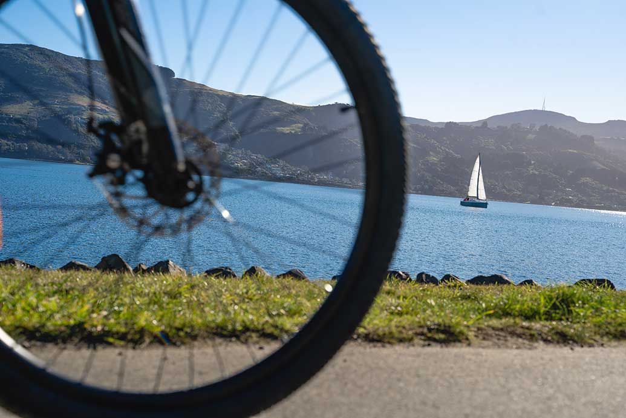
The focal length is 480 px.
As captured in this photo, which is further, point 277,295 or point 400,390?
point 277,295

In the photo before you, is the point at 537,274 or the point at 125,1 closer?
the point at 125,1

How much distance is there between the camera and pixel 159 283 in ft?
11.5

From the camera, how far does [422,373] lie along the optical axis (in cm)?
201

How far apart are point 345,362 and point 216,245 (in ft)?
139

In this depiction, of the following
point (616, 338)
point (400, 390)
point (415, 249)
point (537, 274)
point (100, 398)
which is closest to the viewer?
point (100, 398)

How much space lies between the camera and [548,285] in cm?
422

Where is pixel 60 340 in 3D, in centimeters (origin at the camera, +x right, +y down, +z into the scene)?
(-108, 56, 204)

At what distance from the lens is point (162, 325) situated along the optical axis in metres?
2.20

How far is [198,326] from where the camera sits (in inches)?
88.4

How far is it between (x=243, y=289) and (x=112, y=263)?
25.9 feet

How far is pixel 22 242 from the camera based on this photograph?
40.0m

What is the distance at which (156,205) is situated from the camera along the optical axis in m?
1.57

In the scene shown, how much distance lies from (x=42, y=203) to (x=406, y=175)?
57.4m

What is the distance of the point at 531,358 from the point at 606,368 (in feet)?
1.13

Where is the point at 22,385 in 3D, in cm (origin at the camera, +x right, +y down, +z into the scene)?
(-77, 47, 127)

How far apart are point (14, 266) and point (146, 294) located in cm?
289

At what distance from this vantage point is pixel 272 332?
7.51ft

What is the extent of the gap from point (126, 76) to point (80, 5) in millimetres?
269

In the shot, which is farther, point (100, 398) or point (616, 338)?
point (616, 338)

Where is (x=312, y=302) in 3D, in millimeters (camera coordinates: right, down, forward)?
(-4, 578, 2943)

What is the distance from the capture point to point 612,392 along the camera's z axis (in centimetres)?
200

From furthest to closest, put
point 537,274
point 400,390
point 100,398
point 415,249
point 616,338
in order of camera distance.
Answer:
point 415,249
point 537,274
point 616,338
point 400,390
point 100,398
